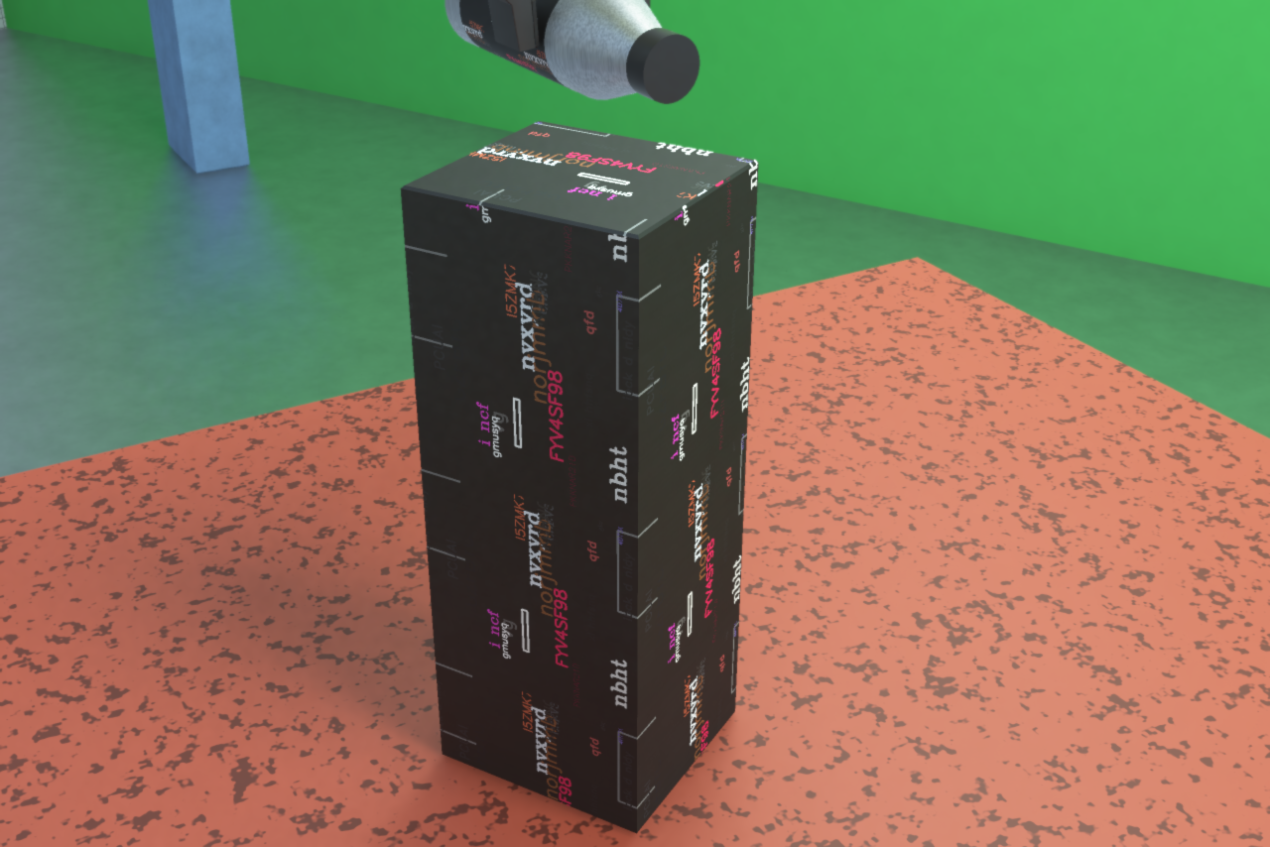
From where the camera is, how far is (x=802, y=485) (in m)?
0.661

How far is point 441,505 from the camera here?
1.499ft

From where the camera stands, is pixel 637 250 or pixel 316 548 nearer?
pixel 637 250

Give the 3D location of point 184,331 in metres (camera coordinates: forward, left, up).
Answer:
(2.569, 0.753, 0.153)

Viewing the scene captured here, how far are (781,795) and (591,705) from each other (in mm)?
75

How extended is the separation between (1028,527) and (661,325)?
0.931 ft

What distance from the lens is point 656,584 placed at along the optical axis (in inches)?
17.38

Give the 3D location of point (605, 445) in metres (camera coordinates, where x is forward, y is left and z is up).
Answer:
(0.415, 0.008, -0.006)

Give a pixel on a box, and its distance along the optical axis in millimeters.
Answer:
(583, 454), 420 millimeters

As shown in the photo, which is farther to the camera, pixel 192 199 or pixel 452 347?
pixel 192 199

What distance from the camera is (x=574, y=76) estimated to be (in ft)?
2.246

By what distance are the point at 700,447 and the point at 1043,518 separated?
246mm

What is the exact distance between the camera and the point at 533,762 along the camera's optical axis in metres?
0.485

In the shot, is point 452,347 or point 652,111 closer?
point 452,347

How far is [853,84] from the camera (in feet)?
9.910

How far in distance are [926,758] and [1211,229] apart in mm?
2483

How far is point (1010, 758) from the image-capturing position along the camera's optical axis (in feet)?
1.661

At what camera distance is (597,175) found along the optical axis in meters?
0.421
